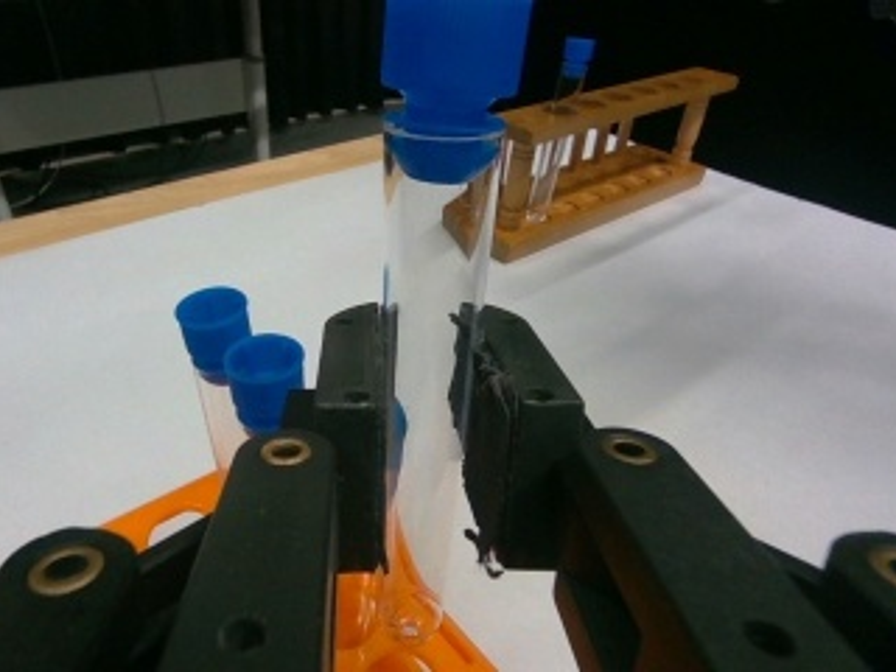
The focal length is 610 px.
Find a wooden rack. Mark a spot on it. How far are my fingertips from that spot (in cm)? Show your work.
Where the fingertips would meet: pixel (415, 377), depth ~ 11.4 cm
Wooden rack: pixel (623, 175), depth ~ 48.5 cm
Ahead = object depth - fingertip depth = 48.5 - 11.4 = 37.1 cm
Right of the fingertips ~ 19.8 cm
Down from the fingertips ~ -13.8 cm
Straight-line distance = sqrt(ahead**2 + right**2 + down**2) = sqrt(37.1**2 + 19.8**2 + (-13.8)**2) = 44.3 cm
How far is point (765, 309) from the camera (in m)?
0.36
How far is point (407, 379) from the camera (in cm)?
7.8
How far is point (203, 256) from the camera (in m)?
0.39
